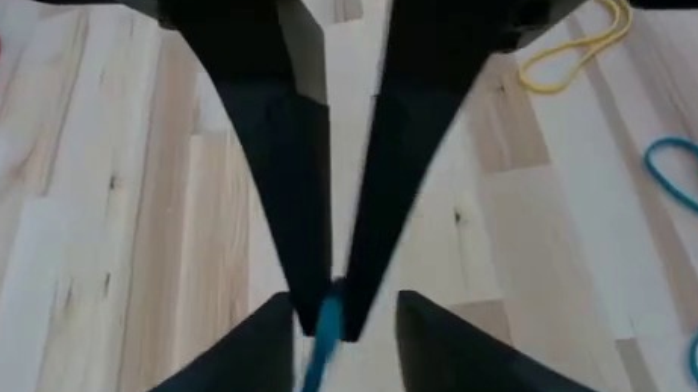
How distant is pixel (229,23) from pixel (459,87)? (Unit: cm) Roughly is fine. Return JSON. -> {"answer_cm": 4}
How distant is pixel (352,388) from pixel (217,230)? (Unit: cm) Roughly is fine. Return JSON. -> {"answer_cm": 13}
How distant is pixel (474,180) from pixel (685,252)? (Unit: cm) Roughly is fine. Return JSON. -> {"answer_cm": 10}
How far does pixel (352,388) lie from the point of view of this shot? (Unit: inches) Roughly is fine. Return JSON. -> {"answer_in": 9}
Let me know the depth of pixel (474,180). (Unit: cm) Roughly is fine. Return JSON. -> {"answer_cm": 29}
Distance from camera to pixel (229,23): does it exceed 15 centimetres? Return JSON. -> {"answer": false}
